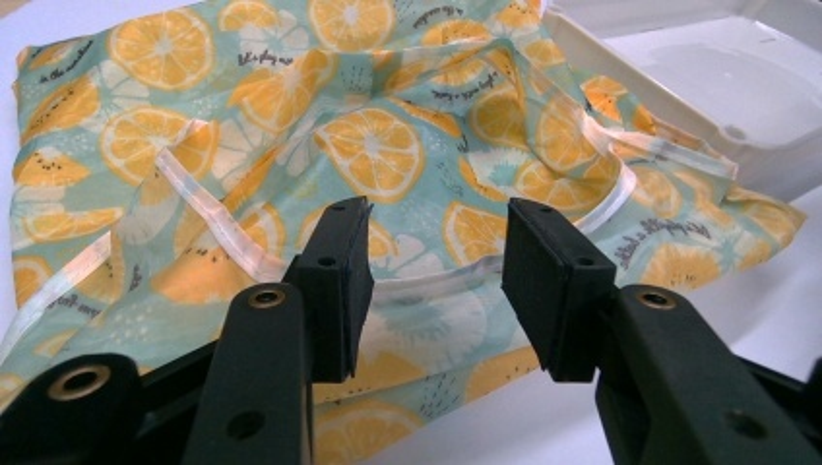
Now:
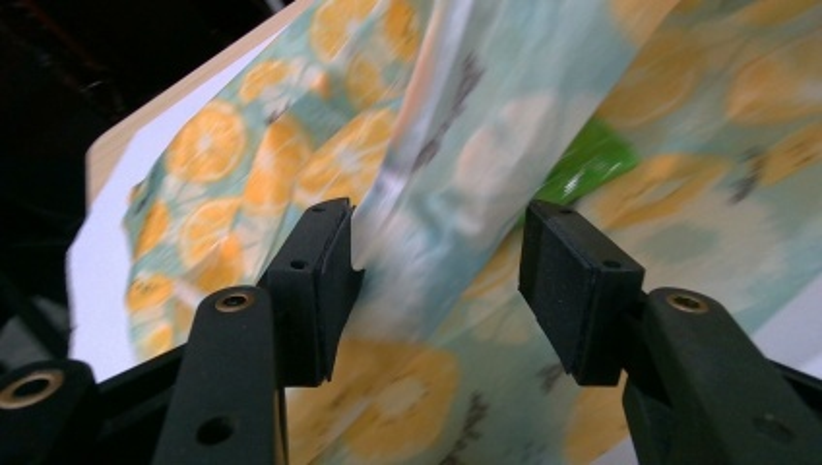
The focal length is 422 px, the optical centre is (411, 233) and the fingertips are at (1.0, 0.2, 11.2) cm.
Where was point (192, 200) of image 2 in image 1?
[132, 98]
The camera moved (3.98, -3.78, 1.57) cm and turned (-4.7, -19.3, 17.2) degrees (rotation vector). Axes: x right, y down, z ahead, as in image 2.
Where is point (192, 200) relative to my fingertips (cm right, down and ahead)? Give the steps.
In image 1: (132, 98)
Lens distortion: small
Without the rotation = (132, 98) rotated by (4.7, 19.3, -17.2) degrees = (272, 141)
Parallax in x = 272 - 192 = 80 px
Pixels from centre = 272 - 411 = -139 px
Depth = (focal length * move right - pixels from centre * move ahead) / parallax = (422 * 3.98 - (-139) * 1.57) / 80 = (1679.56 - (-218.23)) / 80 = 1897.79 / 80 = 23.7 cm
Right of the camera = (x - centre x) * depth / focal length = (192 - 411) * 23.7 / 422 = -12.3 cm
Down from the camera = (y - centre y) * depth / focal length = (200 - 233) * 23.7 / 422 = -1.9 cm
From the fingertips = (right, down, depth) - fingertips = (-12.3, -1.9, 23.7) - (1.0, 0.2, 11.2) = (-13.3, -2.1, 12.5) cm
Between the fingers? no
